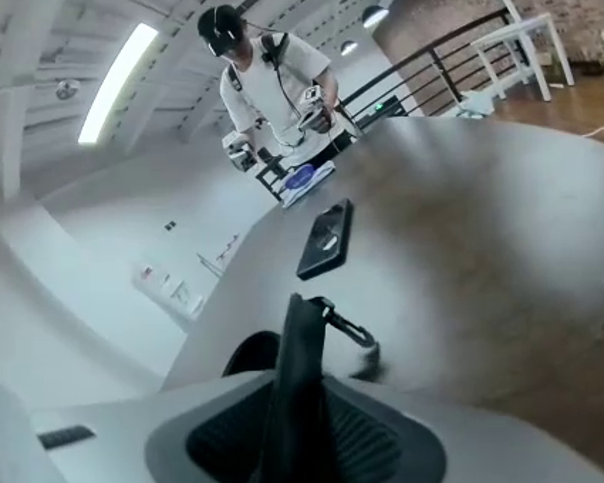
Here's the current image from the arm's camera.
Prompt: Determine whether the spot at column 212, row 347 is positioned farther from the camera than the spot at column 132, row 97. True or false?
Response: False

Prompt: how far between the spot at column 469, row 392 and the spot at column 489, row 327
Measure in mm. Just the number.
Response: 39

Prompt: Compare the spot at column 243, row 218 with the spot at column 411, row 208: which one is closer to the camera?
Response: spot at column 411, row 208

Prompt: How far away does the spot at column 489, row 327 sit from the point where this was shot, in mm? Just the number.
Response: 93

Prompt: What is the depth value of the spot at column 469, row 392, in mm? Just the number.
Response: 76

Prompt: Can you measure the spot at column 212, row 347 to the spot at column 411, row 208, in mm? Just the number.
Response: 392

